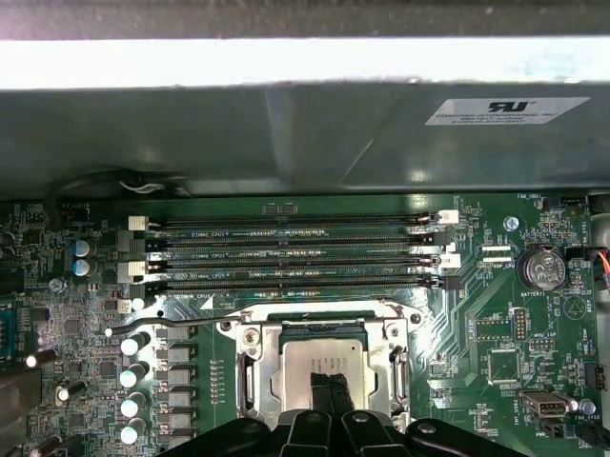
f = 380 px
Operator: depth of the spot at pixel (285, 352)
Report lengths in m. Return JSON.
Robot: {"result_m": 0.178}
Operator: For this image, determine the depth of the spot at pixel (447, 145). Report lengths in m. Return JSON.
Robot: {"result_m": 0.113}
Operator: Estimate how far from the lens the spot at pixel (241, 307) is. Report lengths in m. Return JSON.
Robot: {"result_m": 0.186}
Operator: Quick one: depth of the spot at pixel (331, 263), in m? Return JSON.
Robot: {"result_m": 0.188}
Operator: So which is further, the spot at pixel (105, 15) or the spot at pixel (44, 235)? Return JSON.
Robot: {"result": "spot at pixel (44, 235)"}
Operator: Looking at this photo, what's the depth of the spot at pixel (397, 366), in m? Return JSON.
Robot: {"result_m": 0.182}
